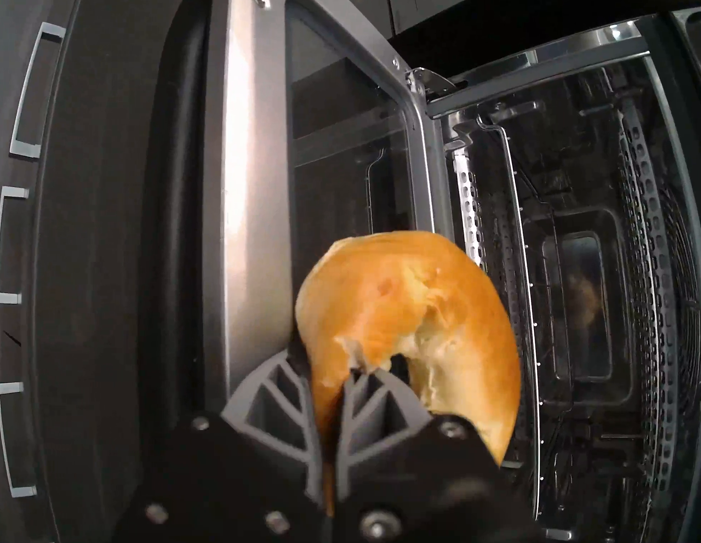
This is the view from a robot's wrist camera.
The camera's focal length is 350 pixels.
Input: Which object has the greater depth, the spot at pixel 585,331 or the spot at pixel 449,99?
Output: the spot at pixel 585,331
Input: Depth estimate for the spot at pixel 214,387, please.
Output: 0.094 meters
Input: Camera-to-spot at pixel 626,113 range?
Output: 0.240 meters
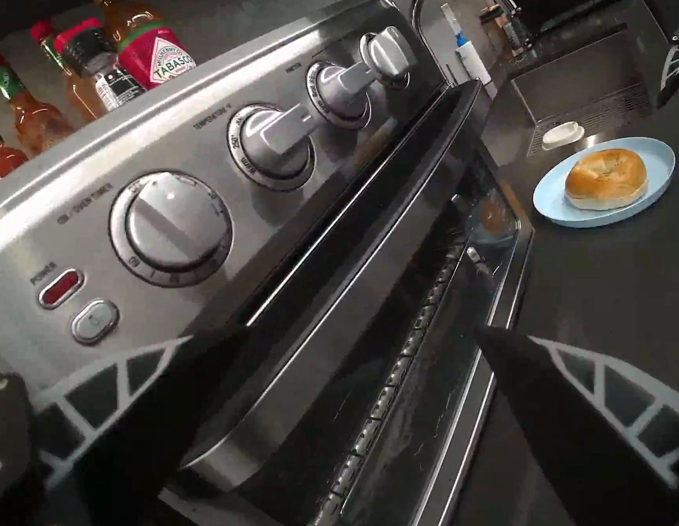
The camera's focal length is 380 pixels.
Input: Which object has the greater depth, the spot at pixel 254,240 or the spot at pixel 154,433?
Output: the spot at pixel 254,240
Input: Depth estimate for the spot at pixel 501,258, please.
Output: 0.378 meters
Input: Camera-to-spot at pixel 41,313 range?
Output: 0.124 meters
